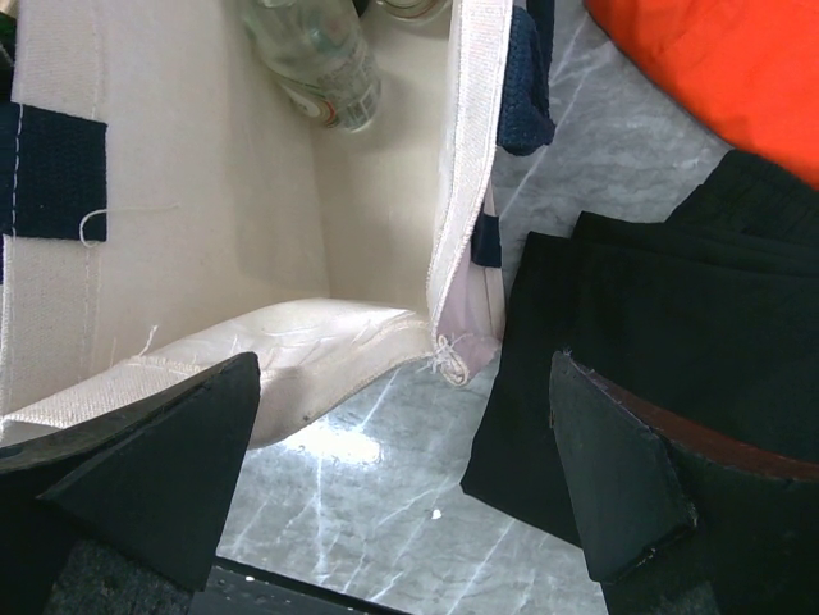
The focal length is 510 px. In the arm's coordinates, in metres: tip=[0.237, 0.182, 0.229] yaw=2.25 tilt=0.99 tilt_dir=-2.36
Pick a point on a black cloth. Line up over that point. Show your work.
Black cloth: pixel (692, 308)
Going straight down, the gripper lands at: (401, 367)
Offset right in the image ~ 0.146 m
Offset up in the image ~ 0.033 m
Image right, in the arm's axes = (cos(yaw), sin(yaw)) = (cos(2.25), sin(2.25)) = (-0.628, 0.778)
Image up, in the arm's axes = (-sin(yaw), cos(yaw)) = (-0.778, -0.628)
Move = offset right * image right + offset up * image up = 0.146 * (-0.628, 0.778) + 0.033 * (-0.778, -0.628) = (-0.117, 0.093) m
Target = tip + move = (0.237, 0.182) + (-0.117, 0.093) = (0.120, 0.275) m
Distance to move = sqrt((-0.117)**2 + 0.093**2) = 0.149 m
Lined up before moving (within 0.02 m)? 0.149 >= 0.02, so no
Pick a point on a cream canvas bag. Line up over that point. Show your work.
Cream canvas bag: pixel (274, 236)
Going straight down, the gripper lands at: (401, 367)
Offset right in the image ~ -0.106 m
Offset up in the image ~ 0.075 m
Image right, in the arm's axes = (cos(yaw), sin(yaw)) = (cos(2.25), sin(2.25)) = (-0.628, 0.778)
Image up, in the arm's axes = (-sin(yaw), cos(yaw)) = (-0.778, -0.628)
Move = offset right * image right + offset up * image up = -0.106 * (-0.628, 0.778) + 0.075 * (-0.778, -0.628) = (0.008, -0.130) m
Target = tip + move = (0.237, 0.182) + (0.008, -0.130) = (0.245, 0.052) m
Distance to move = sqrt(0.008**2 + (-0.130)**2) = 0.130 m
Lined up before moving (within 0.02 m)? 0.130 >= 0.02, so no
